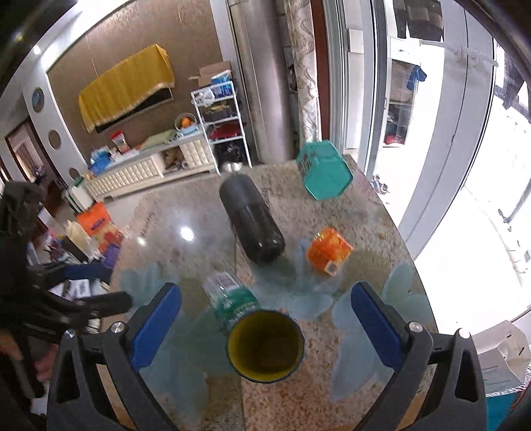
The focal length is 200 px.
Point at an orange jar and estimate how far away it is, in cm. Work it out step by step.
Location: (329, 249)
Edges: (316, 268), (340, 235)
Apparent size = sqrt((340 - 316)**2 + (268 - 235)**2) = 41 px
Real size ~ 6.2 cm
Depth = focal length * real size / apparent size = 200 * 6.2 / 41 = 30.2 cm
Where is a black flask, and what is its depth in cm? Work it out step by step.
Location: (252, 219)
Edges: (231, 227), (268, 208)
Apparent size = sqrt((268 - 231)**2 + (227 - 208)**2) = 42 px
Real size ~ 7.4 cm
Depth = focal length * real size / apparent size = 200 * 7.4 / 42 = 35.2 cm
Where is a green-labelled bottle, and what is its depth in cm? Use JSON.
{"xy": [232, 298], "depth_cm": 25.4}
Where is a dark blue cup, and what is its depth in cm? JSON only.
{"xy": [265, 345], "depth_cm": 25.2}
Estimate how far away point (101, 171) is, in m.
1.677
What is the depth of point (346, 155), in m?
0.529
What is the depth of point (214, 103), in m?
1.370
